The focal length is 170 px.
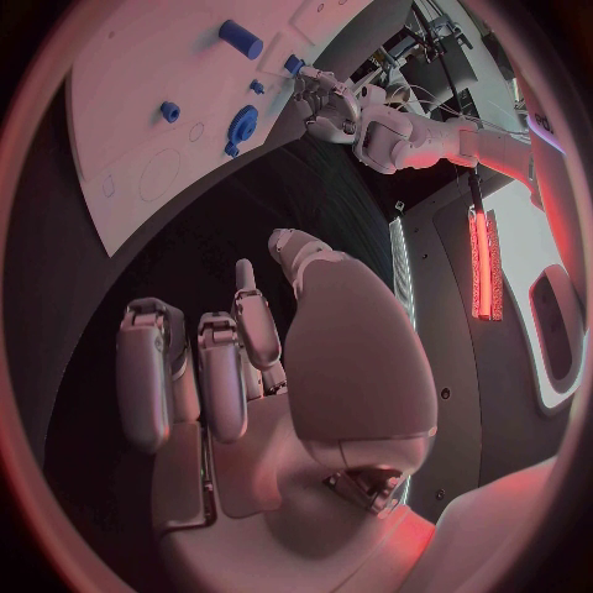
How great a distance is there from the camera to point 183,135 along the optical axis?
0.435 ft

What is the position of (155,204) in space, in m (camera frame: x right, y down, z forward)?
(-0.186, -0.100, 0.168)

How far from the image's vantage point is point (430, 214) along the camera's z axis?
2.023m

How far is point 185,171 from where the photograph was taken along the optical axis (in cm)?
18.5

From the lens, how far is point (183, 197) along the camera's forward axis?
25.1 centimetres

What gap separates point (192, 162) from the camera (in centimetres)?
18.4

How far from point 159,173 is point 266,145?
1.233 feet

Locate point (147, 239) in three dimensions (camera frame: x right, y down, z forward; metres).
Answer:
(-0.242, -0.077, 0.210)

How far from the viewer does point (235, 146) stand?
23.6cm

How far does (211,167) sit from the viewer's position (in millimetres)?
244

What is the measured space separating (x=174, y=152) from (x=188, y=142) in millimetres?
21

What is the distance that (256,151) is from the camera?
39.4 centimetres

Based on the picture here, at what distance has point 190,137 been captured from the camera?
0.147m

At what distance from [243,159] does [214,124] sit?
8.99 inches

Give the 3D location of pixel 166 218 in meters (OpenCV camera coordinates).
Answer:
(-0.223, -0.111, 0.233)

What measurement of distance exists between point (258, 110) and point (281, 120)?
0.179 m
